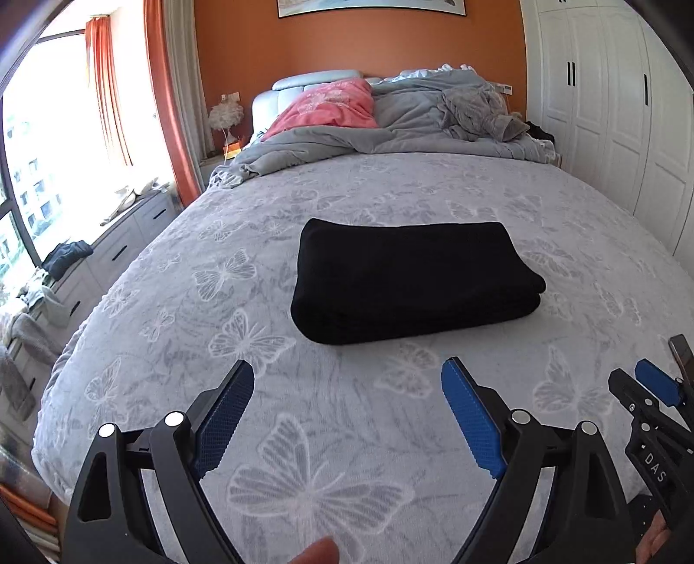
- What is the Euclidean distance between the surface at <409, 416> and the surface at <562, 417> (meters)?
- approx. 0.173 m
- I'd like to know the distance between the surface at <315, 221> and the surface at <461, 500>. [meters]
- approx. 0.434 m
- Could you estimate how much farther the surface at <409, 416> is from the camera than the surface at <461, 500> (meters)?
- approx. 0.073 m
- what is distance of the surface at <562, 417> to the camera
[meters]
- approx. 0.192 m
